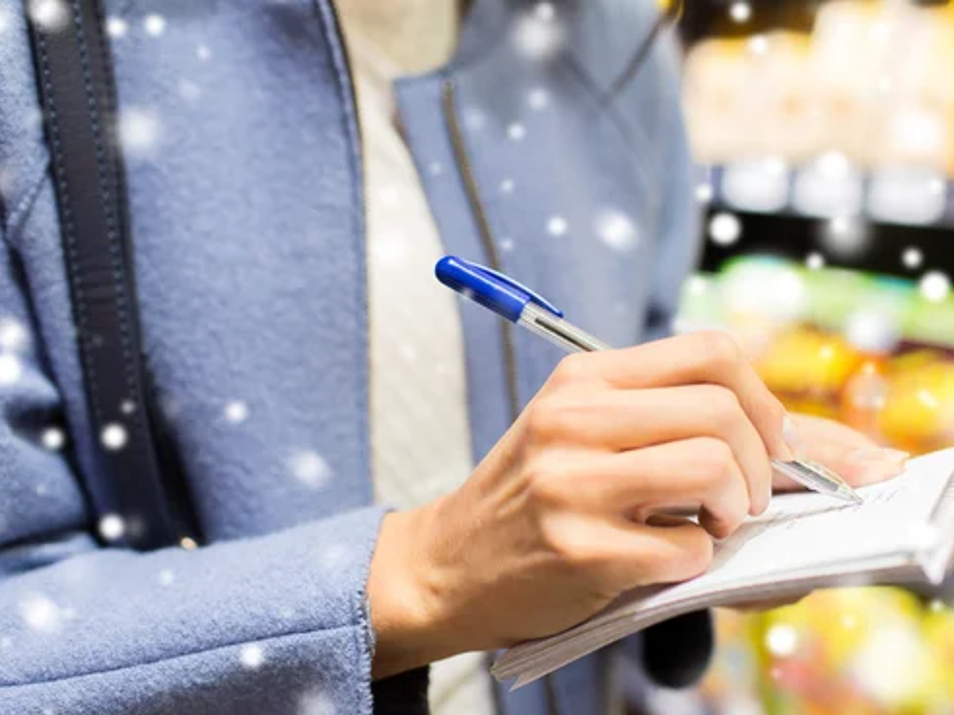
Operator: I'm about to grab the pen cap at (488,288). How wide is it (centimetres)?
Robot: 1.1 cm or so.
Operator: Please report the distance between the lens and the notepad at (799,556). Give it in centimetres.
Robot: Looks like 38.9 cm.
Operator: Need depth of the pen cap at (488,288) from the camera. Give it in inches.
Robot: 16.7 in, roughly.
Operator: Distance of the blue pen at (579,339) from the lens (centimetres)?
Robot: The blue pen at (579,339) sits about 42.5 cm away.
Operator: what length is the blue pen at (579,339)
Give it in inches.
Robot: It's about 5.8 in long.
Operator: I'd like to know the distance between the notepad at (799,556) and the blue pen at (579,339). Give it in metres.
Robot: approx 0.095 m
